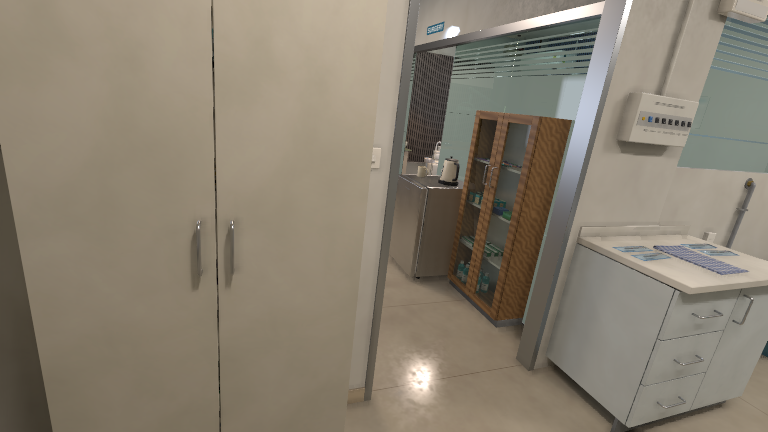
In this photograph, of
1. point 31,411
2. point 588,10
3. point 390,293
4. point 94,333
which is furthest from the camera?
point 390,293

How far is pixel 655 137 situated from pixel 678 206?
2.110 feet

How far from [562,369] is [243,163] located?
2134 millimetres

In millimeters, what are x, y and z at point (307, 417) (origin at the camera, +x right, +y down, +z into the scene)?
(-266, 700, 1301)

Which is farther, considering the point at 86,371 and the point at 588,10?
the point at 588,10

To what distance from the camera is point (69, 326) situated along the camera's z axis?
37.55 inches

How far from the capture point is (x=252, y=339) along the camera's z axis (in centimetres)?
113.8

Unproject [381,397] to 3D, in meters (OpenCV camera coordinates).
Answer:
(-0.013, 0.952, 1.963)

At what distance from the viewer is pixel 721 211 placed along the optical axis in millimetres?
2485

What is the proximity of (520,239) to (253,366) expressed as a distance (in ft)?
6.382

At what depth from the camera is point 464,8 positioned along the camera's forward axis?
138.69 inches

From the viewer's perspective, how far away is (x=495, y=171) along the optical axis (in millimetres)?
2694

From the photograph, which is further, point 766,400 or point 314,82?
point 766,400

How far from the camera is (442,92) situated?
6.658m

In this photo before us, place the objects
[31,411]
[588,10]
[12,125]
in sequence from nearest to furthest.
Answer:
[12,125] < [31,411] < [588,10]

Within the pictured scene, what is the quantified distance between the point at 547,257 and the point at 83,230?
2095 mm

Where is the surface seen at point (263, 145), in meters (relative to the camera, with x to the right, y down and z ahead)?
(-0.315, -0.184, 0.978)

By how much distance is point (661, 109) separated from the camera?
191.1 centimetres

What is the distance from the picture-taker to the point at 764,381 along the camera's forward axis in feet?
8.099

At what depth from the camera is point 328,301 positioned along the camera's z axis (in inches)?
46.74

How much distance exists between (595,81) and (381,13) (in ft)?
4.563

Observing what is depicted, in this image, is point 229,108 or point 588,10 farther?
point 588,10

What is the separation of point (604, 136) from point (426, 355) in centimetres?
160.4
